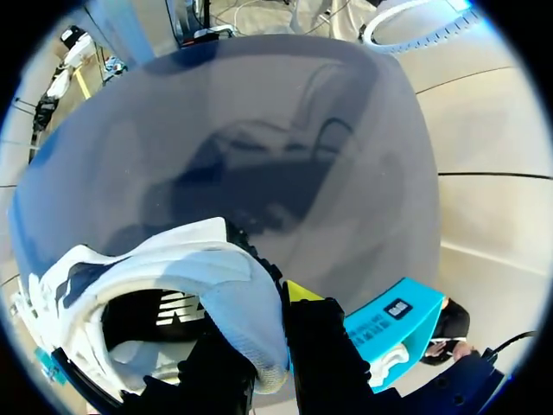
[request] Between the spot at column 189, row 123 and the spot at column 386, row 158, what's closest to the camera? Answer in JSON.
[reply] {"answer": "spot at column 189, row 123"}
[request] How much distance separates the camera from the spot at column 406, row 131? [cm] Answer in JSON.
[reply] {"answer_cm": 34.3}
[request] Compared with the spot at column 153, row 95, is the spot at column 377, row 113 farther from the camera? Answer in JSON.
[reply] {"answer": true}
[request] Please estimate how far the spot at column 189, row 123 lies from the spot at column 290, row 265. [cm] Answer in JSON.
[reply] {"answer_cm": 28.6}
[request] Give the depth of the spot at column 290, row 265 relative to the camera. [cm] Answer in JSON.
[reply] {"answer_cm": 29.9}
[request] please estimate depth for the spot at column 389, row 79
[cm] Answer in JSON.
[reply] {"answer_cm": 32.2}
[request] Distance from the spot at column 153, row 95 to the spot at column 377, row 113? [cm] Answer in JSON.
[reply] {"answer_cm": 44.9}
